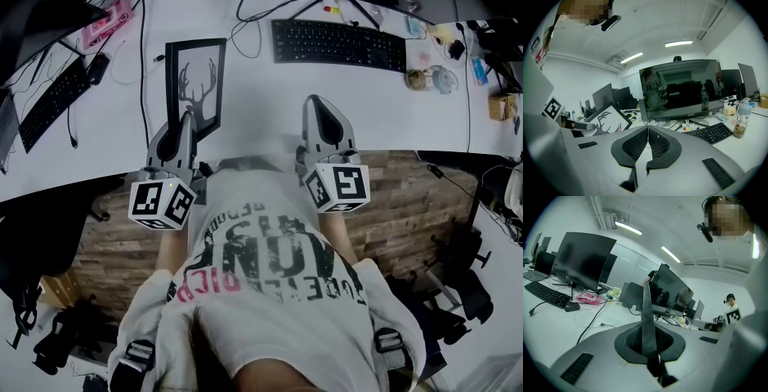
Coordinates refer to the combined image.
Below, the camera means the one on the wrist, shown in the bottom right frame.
- Does the camera see pixel (624, 258) from a shorter distance than the strip at (646, 339)? (yes/no)
- no
- I'm trying to figure out if pixel (653, 308) or pixel (686, 292) is closer to the camera. Which?
- pixel (653, 308)
- Guess how far pixel (648, 302) is from the lens.
- approx. 11.3cm
- Given pixel (611, 265) and pixel (621, 253), return the one closer to the camera.
- pixel (611, 265)
- I'd like the distance from the camera to pixel (620, 267).
- approx. 250.8cm
- How far does the strip at (646, 339) sit from pixel (624, 258)?
- approx. 313.8cm
